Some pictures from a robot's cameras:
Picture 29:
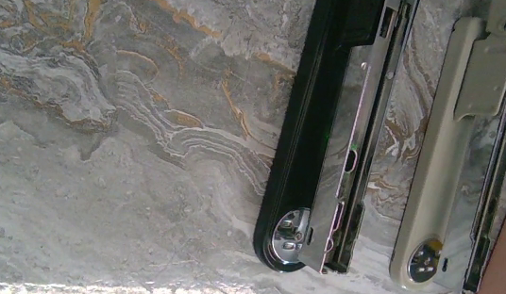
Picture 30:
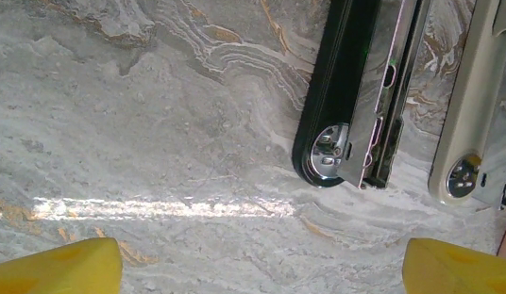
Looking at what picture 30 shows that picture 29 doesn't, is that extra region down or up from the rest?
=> Down
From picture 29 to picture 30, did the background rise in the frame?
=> Yes
